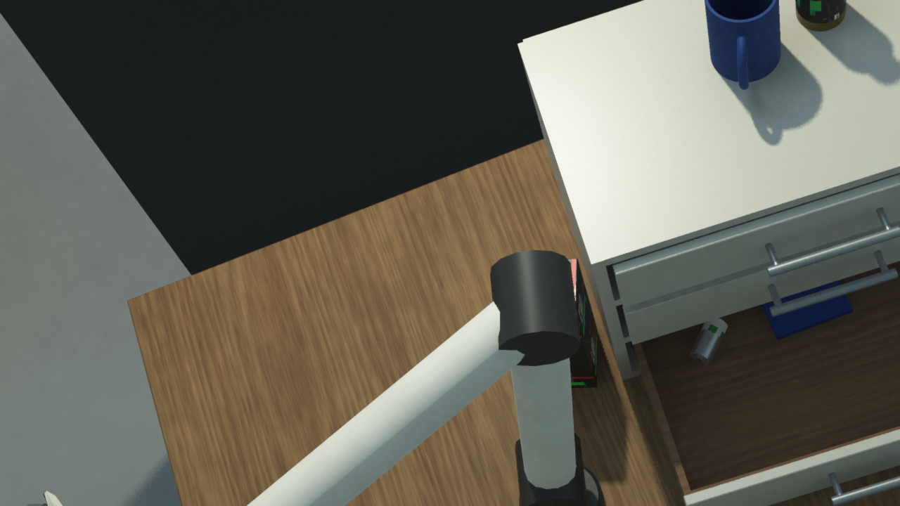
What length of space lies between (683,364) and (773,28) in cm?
43.7

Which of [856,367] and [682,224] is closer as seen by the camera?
[682,224]

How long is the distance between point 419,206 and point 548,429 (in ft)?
1.854

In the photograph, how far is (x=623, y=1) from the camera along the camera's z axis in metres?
2.580

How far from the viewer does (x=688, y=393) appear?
200.0cm

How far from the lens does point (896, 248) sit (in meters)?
1.890

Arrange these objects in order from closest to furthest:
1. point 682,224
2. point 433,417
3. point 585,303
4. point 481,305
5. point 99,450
point 433,417 → point 682,224 → point 585,303 → point 481,305 → point 99,450

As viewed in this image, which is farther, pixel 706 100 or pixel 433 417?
pixel 706 100

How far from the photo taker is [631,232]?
1.779m

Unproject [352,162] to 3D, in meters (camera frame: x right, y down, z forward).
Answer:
(-0.150, -0.139, 2.711)

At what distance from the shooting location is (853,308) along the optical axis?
2008mm

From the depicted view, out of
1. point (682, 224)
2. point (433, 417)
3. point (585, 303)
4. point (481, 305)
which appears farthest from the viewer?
point (481, 305)

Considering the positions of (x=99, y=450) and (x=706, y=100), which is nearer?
(x=706, y=100)

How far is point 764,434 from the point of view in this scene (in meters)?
1.961

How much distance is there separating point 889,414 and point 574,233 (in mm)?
425

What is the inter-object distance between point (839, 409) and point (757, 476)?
6.30 inches

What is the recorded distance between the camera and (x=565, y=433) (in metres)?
1.729

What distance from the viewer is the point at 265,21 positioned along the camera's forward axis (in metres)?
2.357

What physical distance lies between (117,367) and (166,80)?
3.176 ft

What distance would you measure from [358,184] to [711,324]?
0.902m

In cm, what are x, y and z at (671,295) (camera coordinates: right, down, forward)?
(23.5, 4.5, 186.4)

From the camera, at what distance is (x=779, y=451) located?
194.9cm

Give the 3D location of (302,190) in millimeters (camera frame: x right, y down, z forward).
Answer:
(-229, -98, 2731)
